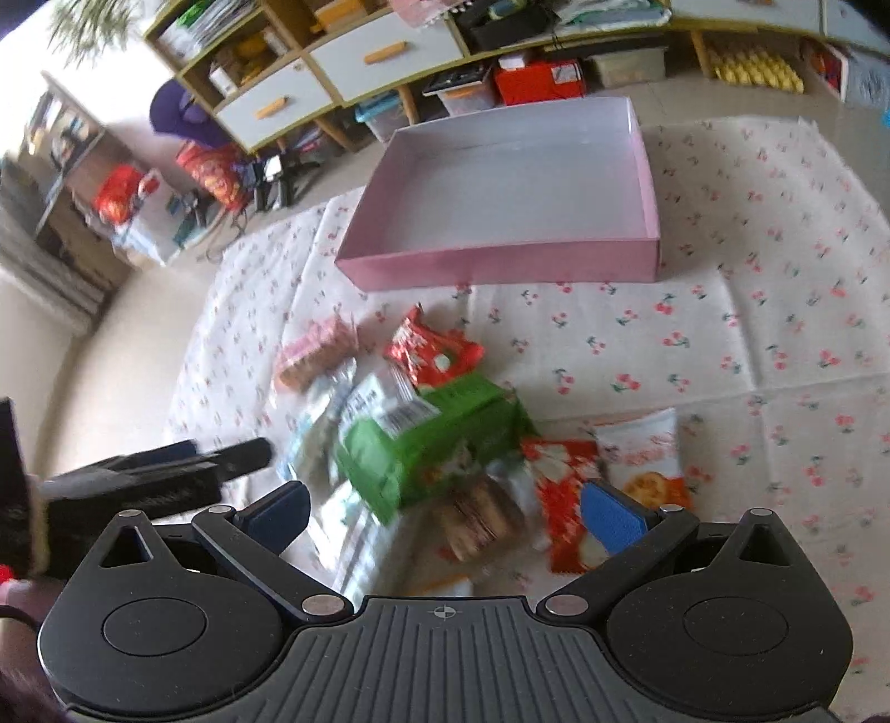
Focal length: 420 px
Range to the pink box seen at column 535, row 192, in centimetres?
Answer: About 34.6 cm
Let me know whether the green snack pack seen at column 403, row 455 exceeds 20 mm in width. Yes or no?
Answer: Yes
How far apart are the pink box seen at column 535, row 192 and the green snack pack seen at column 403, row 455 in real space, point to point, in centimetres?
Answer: About 27.8 cm
